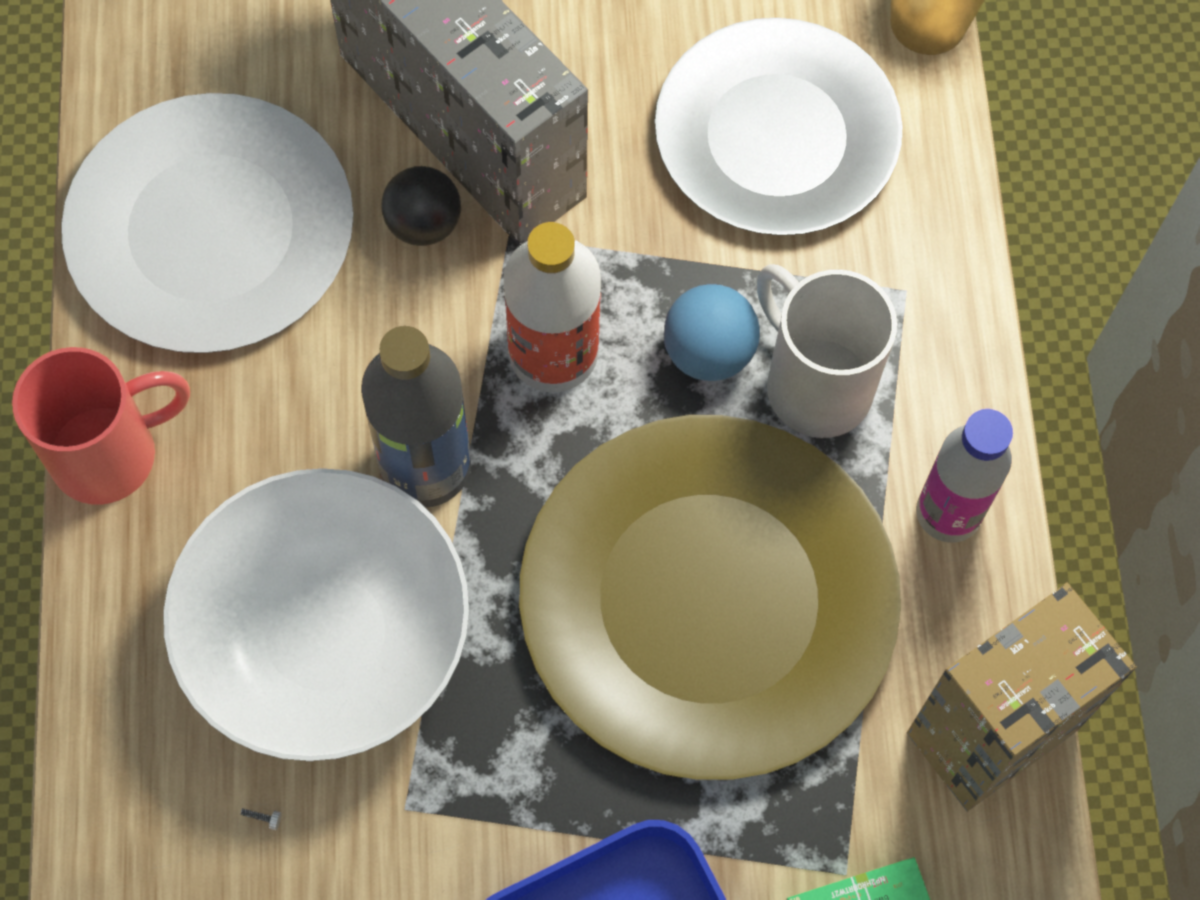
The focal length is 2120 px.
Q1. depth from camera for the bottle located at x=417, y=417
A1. 1.31 m

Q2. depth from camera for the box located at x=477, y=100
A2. 1.39 m

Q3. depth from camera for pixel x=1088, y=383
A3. 2.39 m

